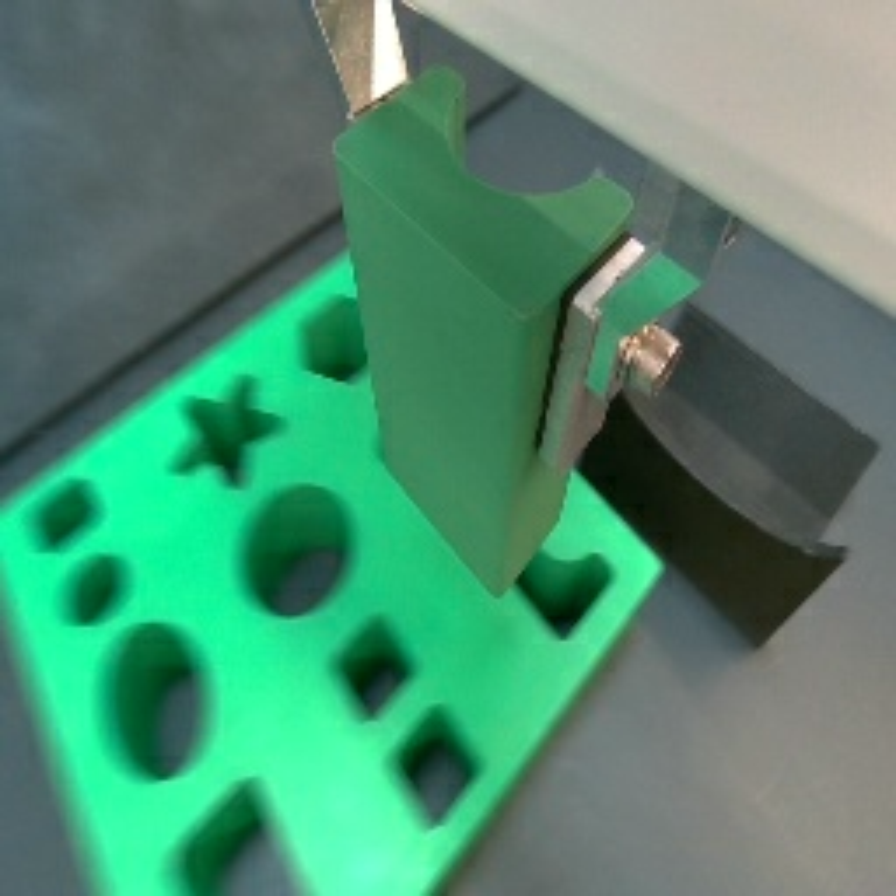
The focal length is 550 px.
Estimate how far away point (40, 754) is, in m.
0.26
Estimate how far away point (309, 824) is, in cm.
20.3
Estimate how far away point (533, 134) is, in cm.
49.2
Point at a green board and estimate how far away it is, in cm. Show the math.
Position in the image: (239, 544)
Edges: (85, 449), (486, 825)
Size in the image = √((486 - 85)² + (825 - 449)²) = 550 px
Actual size ≈ 23.9 cm
Depth = focal length · actual size / size in the image = 550 · 23.9 / 550 = 23.9 cm
